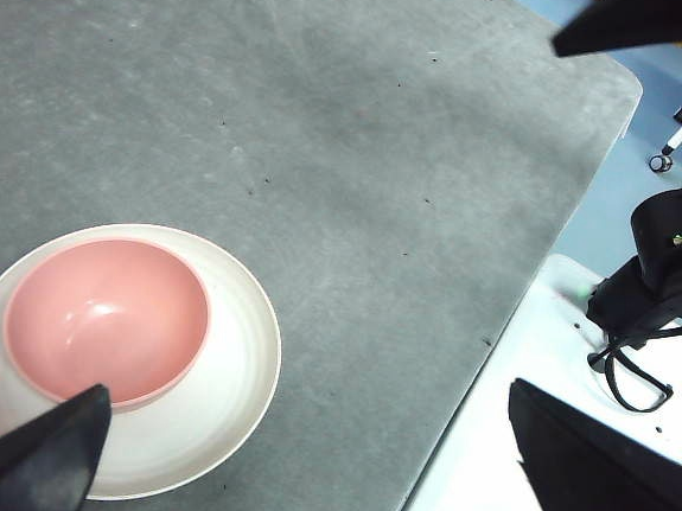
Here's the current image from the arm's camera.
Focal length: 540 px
- left or right from the gripper to the white plate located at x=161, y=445: Left.
- lateral correction for the bowl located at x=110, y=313: Left.
- jaw tips to the white plate forward along the approach axis: 18.4 cm.
- forward reach from fingertips to the bowl: 24.8 cm.
